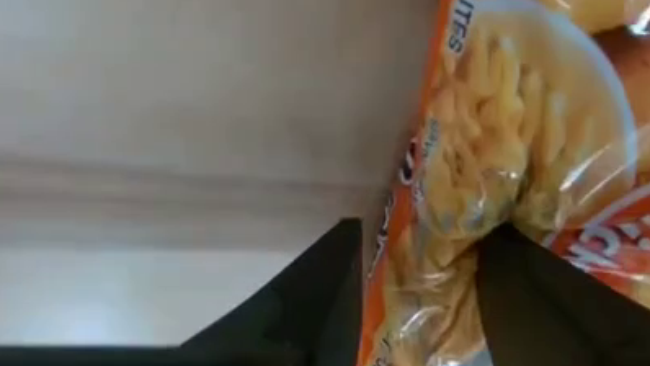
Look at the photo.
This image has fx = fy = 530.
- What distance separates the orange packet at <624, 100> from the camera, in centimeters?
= 9.0
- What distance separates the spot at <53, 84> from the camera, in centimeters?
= 8.5
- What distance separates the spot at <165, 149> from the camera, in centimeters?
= 9.5
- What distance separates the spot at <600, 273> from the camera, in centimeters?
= 10.0
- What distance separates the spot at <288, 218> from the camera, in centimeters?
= 10.7
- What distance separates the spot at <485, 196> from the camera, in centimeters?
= 9.2
